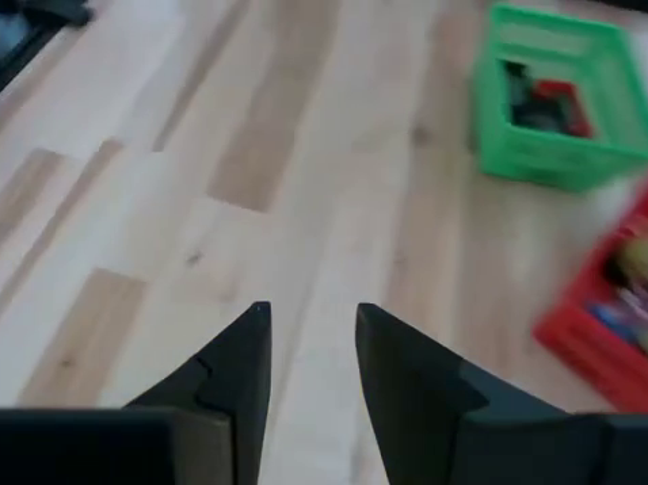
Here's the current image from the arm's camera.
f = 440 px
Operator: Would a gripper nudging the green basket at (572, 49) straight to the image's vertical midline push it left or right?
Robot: Left
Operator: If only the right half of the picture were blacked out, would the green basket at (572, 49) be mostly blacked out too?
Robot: Yes
